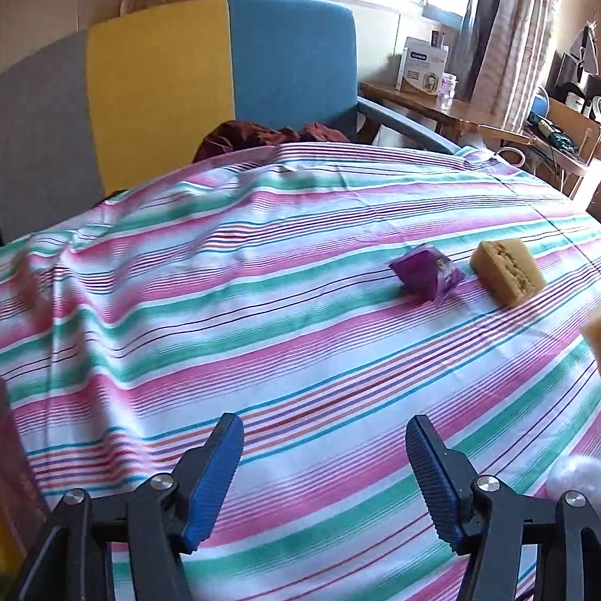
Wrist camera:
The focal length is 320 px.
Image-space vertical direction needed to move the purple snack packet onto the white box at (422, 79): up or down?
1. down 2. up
2.
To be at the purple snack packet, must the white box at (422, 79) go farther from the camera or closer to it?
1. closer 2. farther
1.
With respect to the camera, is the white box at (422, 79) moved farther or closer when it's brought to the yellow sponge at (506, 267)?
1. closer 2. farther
1.
